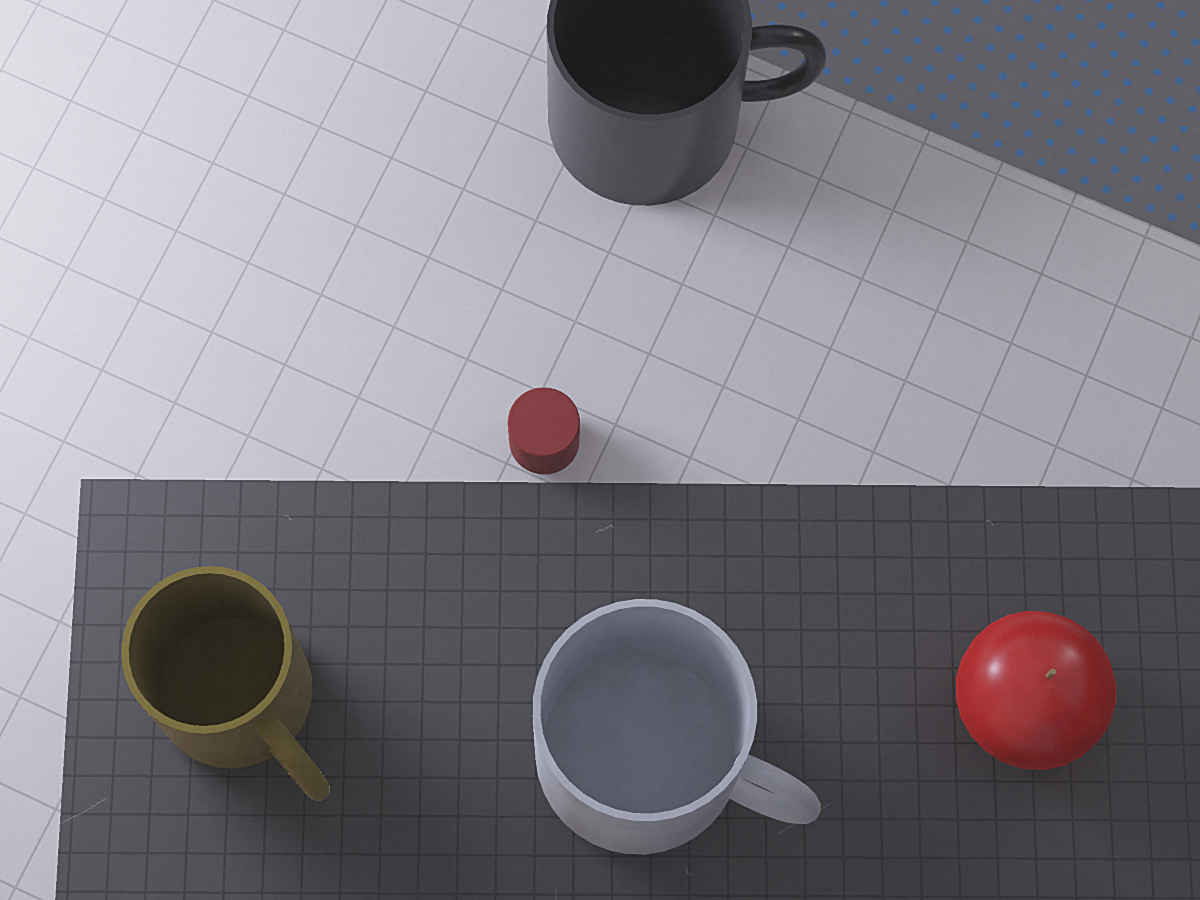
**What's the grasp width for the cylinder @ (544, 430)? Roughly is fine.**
3 cm

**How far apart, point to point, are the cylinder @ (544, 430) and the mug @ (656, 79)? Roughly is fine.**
19 cm

